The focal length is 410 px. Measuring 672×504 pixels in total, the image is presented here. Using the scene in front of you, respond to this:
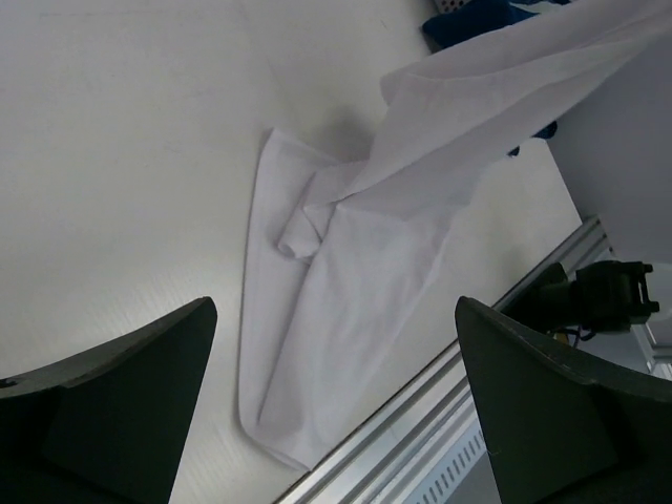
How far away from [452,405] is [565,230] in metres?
0.420

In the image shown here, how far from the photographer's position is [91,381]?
0.250 feet

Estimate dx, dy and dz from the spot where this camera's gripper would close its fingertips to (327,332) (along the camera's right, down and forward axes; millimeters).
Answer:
(-9, 56, 258)

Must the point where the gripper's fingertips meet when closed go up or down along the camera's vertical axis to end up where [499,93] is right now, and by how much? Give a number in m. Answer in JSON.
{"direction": "up", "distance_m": 0.146}

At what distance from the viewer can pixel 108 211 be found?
0.324 meters

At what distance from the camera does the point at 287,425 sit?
1.168ft

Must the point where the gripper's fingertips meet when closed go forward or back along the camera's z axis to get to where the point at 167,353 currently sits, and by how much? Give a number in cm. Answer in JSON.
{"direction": "back", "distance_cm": 4.1}

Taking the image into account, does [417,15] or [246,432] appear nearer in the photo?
[246,432]

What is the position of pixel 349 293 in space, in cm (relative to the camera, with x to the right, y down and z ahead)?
(1.1, 3.6, 43.0)

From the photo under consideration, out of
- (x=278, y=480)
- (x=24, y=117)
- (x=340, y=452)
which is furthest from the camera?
(x=340, y=452)

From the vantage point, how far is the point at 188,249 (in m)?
0.352

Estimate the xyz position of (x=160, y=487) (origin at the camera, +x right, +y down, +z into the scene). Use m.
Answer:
(-0.046, 0.059, 0.105)

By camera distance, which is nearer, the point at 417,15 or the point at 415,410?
the point at 415,410

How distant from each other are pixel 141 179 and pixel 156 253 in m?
0.065

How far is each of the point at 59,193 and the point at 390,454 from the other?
380 mm

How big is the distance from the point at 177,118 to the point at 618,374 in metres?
0.385

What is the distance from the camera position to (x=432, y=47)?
2.001ft

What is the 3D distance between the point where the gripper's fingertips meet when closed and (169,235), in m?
0.244

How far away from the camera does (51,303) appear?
11.46 inches

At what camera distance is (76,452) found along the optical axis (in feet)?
0.235

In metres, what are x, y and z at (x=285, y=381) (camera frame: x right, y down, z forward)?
(-0.048, 0.111, 0.372)

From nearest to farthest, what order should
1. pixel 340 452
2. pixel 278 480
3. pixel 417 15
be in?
pixel 278 480
pixel 340 452
pixel 417 15

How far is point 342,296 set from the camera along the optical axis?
0.425 metres

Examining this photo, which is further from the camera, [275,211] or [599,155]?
[599,155]

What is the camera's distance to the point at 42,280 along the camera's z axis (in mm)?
291

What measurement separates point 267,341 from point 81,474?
302mm

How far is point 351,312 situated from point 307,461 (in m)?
0.146
